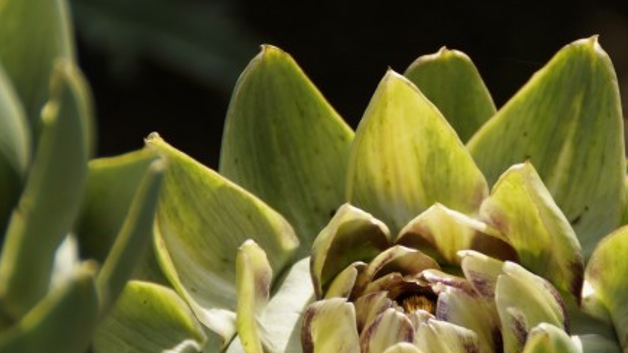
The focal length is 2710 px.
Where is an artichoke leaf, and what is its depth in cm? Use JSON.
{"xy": [47, 196], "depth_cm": 36.3}
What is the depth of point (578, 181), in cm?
46.4
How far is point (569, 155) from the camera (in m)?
0.464
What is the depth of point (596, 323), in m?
0.448
